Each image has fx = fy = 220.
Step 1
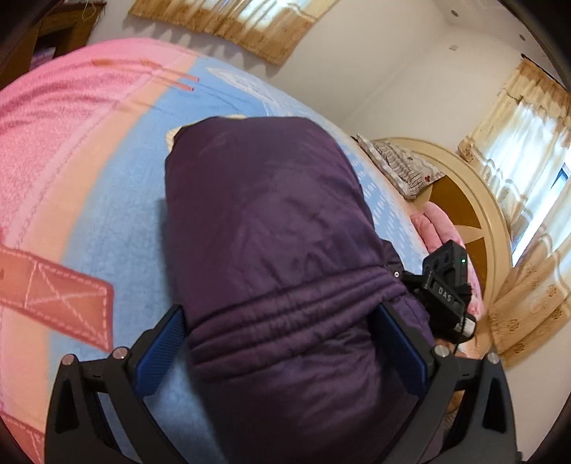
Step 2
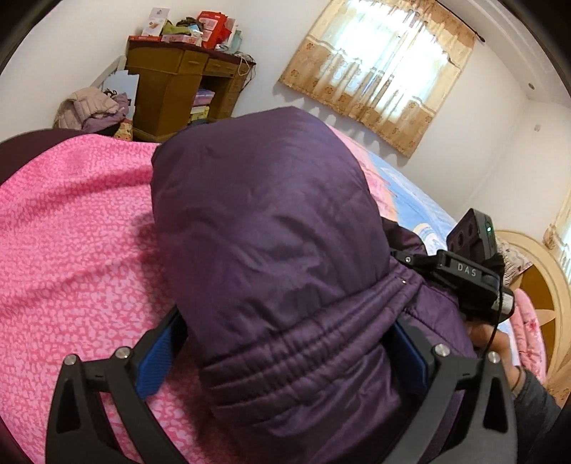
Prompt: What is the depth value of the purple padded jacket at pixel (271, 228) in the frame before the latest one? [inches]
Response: 3.9 in

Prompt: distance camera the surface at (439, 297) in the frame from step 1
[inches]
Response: 6.7 in

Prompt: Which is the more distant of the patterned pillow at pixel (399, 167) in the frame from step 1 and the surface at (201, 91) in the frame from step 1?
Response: the patterned pillow at pixel (399, 167) in the frame from step 1

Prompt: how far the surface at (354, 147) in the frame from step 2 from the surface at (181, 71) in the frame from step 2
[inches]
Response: 40.9 in

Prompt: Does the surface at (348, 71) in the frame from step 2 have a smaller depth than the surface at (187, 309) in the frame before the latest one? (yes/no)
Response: no

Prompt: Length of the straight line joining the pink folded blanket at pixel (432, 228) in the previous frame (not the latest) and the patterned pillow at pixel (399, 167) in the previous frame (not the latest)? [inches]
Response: 23.0 in

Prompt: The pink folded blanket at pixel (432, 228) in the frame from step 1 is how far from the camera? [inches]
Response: 30.2 in

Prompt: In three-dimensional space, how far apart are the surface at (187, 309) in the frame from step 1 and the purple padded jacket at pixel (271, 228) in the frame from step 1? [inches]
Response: 2.3 in

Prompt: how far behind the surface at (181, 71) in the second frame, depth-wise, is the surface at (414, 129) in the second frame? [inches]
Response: 23.1 in

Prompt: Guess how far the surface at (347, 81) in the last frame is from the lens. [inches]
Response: 53.7 in

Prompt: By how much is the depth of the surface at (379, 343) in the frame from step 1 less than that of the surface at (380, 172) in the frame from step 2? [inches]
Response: 23.4 in

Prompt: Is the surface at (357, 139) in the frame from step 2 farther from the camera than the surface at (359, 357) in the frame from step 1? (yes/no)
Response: yes

